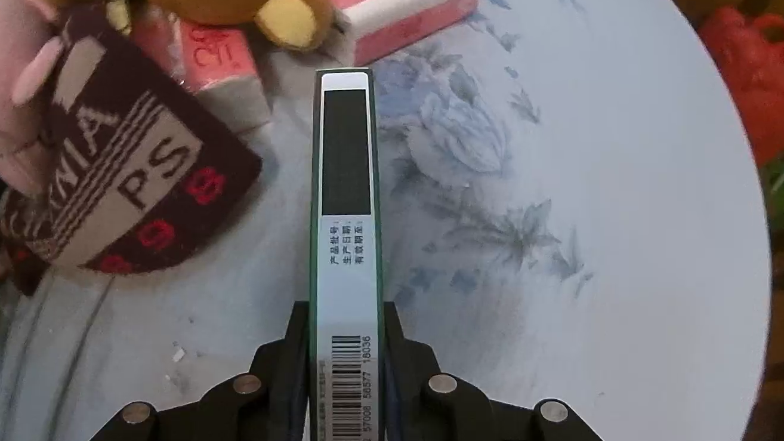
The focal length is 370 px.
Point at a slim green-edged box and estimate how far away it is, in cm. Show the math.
Pixel: (348, 287)
Edge pixels: (309, 295), (382, 294)
Size in pixels = sqrt((382 - 309)^2 + (295 - 294)^2) = 73 px
Real size: about 2.0 cm
Distance from the camera = focal length * real size / size in pixels = 370 * 2.0 / 73 = 10.1 cm
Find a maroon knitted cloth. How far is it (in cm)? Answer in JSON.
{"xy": [126, 168], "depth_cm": 13.7}
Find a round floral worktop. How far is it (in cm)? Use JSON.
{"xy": [561, 198], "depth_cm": 19.7}
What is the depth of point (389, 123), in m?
0.216
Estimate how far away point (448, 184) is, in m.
0.202
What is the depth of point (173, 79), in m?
0.133
